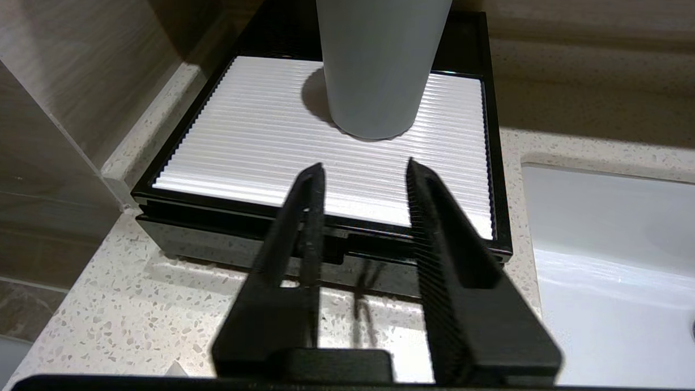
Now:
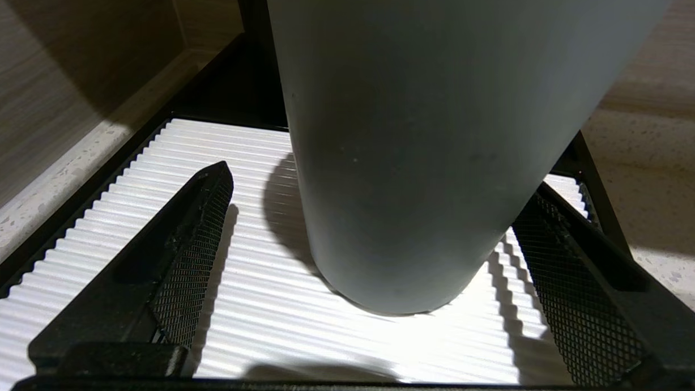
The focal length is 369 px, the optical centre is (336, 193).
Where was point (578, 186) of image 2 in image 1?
[480, 83]
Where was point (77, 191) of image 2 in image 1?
[195, 99]
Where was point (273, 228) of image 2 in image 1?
[309, 108]
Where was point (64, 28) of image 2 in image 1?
[162, 0]
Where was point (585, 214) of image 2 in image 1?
[481, 97]
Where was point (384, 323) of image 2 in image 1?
[368, 144]
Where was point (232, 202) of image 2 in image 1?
[284, 98]
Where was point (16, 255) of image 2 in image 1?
[179, 126]
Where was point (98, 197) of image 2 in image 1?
[208, 100]
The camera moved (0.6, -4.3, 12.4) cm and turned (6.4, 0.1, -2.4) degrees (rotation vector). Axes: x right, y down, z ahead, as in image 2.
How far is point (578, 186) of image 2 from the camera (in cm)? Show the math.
Same point in image 1: (480, 83)
Lens distortion: small
Without the rotation = (480, 83) rotated by (-6.4, -0.1, 2.4) degrees = (479, 133)
Shift in x = 479 - 578 = -99 px
Pixels from centre = 479 - 336 = 143 px
Depth = (focal length * move right - pixels from centre * move ahead) / shift = (369 * 0.6 - 143 * 12.4) / (-99) = (221.4 - 1773.2) / (-99) = -1551.8 / (-99) = 15.7 cm
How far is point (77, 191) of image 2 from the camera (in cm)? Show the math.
Same point in image 1: (195, 99)
Lens distortion: small
Without the rotation = (195, 99) rotated by (-6.4, -0.1, 2.4) degrees = (201, 136)
Shift in x = 201 - 77 = 124 px
Pixels from centre = 201 - 336 = -135 px
Depth = (focal length * move right - pixels from centre * move ahead) / shift = (369 * 0.6 - (-135) * 12.4) / 124 = (221.4 - (-1674)) / 124 = 1895.4 / 124 = 15.3 cm
